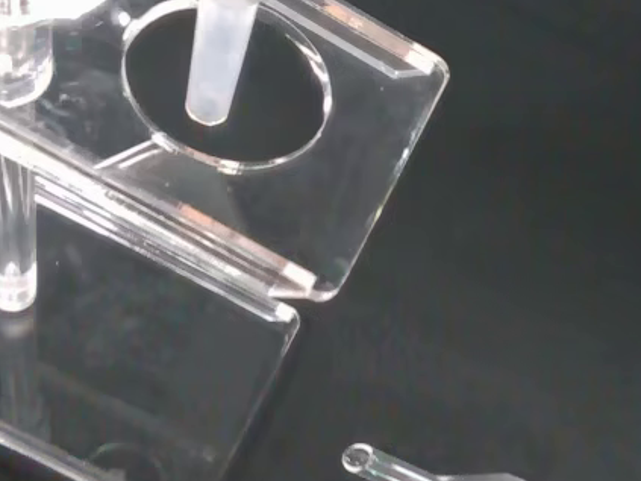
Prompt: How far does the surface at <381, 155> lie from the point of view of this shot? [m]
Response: 0.211 meters

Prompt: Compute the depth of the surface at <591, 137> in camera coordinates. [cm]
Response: 47.2 centimeters

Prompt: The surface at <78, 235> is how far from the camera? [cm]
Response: 37.4 centimeters

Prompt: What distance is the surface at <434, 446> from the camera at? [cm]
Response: 36.9 centimeters

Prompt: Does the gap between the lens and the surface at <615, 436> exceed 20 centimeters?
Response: yes

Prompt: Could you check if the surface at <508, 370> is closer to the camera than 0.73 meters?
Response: yes

